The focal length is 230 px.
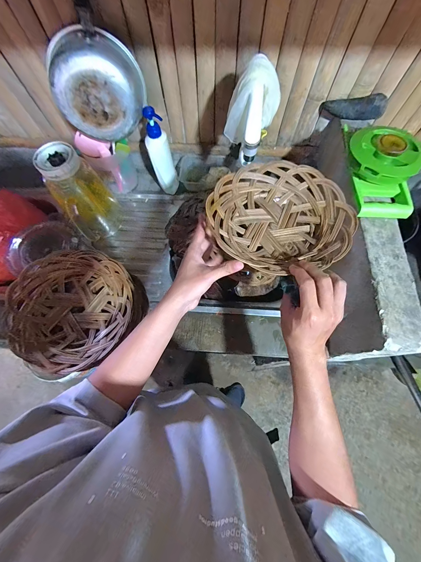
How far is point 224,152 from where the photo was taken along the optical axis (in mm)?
727

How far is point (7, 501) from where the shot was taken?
19.3 centimetres

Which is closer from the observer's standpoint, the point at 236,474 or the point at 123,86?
the point at 236,474

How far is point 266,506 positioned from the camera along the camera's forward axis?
25.3cm

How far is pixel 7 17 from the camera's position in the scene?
0.482 metres

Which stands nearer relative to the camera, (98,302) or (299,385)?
(299,385)

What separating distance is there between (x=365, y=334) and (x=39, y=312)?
661 mm

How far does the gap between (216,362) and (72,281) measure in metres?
1.071

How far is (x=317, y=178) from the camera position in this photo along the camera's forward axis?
418 millimetres

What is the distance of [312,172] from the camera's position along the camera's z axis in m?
0.421

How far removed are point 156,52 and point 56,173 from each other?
353mm

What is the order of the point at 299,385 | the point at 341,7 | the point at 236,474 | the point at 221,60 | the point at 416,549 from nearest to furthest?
the point at 236,474 → the point at 299,385 → the point at 341,7 → the point at 221,60 → the point at 416,549

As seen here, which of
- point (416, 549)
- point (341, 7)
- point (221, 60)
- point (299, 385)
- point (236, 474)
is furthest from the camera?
point (416, 549)

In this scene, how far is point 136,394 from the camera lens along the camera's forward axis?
1.225ft

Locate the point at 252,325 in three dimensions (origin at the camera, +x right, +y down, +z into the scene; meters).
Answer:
(0.109, 0.118, 0.599)

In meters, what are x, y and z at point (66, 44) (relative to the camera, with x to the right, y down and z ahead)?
(-0.266, -0.436, 0.423)

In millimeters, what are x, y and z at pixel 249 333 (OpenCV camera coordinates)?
(101, 137, 593)

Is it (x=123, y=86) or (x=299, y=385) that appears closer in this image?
(x=299, y=385)

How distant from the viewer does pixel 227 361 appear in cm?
140.1

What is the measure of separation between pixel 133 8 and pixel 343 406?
5.840 ft

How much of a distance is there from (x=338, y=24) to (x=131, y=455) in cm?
80.4

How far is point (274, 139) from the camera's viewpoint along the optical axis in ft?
2.227

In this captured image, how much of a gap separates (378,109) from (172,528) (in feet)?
2.712
